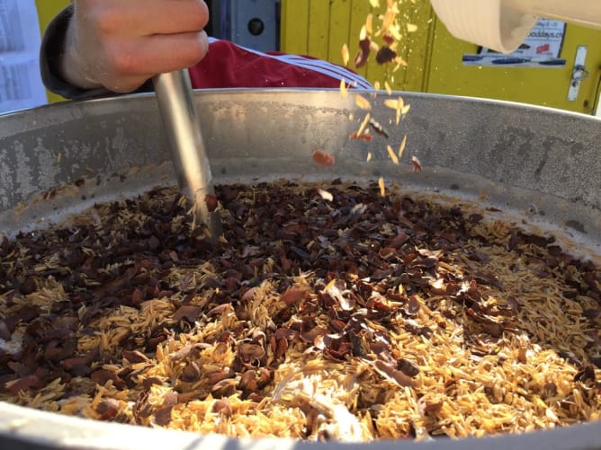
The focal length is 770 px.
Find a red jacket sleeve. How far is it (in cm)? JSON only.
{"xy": [267, 69], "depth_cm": 145.7}
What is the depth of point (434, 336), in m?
0.927
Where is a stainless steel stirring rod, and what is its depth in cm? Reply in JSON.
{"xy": [186, 146], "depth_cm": 103.7}
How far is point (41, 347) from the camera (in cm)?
90.8
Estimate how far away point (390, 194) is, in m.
1.206
